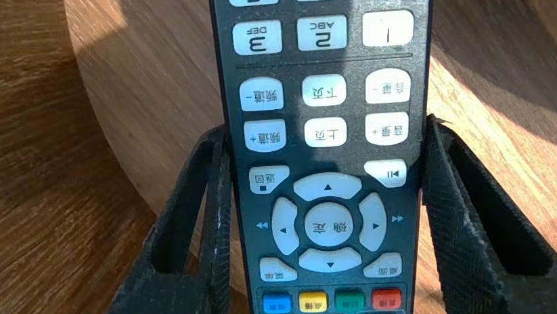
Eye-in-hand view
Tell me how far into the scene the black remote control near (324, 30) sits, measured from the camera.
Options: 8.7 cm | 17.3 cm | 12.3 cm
8.7 cm

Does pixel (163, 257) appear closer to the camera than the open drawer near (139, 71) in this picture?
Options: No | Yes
Yes

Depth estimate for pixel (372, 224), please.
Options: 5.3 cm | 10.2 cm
10.2 cm

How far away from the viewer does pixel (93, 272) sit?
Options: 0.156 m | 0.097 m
0.156 m

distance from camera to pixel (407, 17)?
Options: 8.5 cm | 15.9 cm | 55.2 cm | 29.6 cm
8.5 cm

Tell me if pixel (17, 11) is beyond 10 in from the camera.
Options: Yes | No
No

